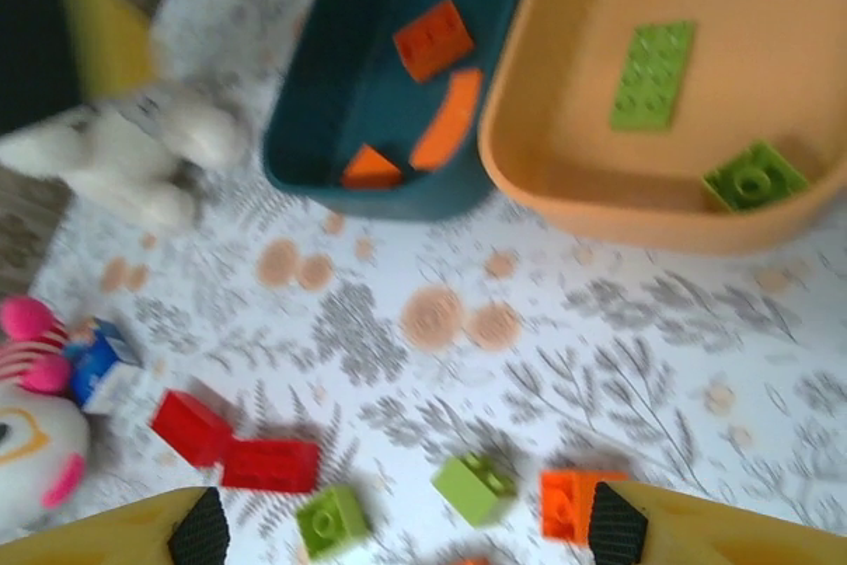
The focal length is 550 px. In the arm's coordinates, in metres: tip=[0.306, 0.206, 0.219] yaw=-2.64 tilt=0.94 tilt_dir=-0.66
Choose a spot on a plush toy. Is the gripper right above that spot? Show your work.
Plush toy: at (6, 456)
Going straight down, the gripper lands at: (616, 518)
Error right in the picture ≈ -0.412 m
Error up in the picture ≈ 0.052 m
Picture right, in the arm's axes = (cos(yaw), sin(yaw)) = (cos(-2.64), sin(-2.64)) = (-0.877, -0.481)
Picture up, in the arm's axes = (-sin(yaw), cos(yaw)) = (0.481, -0.877)
Move = error right × picture right + error up × picture up = -0.412 × (-0.877, -0.481) + 0.052 × (0.481, -0.877) = (0.386, 0.153) m
Target = tip + move = (0.306, 0.206) + (0.386, 0.153) = (0.692, 0.359) m
Length of the move = √(0.386² + 0.153²) = 0.415 m
Lined up (within 0.02 m)? 0.415 ≥ 0.02, so no
